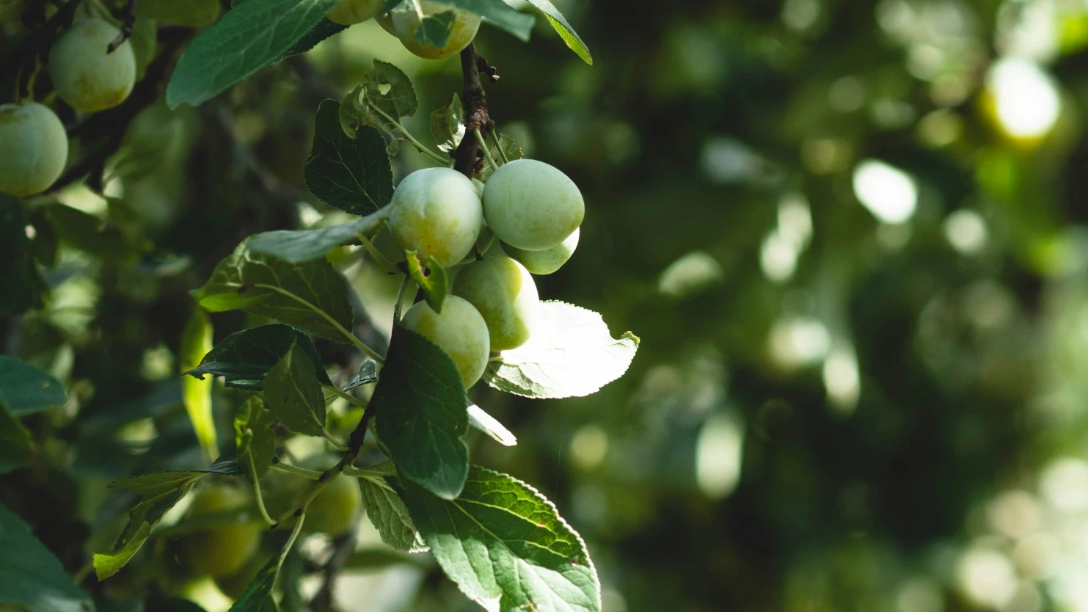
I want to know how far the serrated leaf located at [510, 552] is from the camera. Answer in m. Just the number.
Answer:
0.512
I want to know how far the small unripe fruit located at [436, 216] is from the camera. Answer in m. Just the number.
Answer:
0.497
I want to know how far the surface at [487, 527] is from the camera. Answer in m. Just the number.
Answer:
0.514
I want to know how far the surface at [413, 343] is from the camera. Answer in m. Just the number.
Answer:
0.501
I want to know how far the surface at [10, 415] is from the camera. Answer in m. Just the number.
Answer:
0.497
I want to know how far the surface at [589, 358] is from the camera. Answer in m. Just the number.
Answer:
0.532
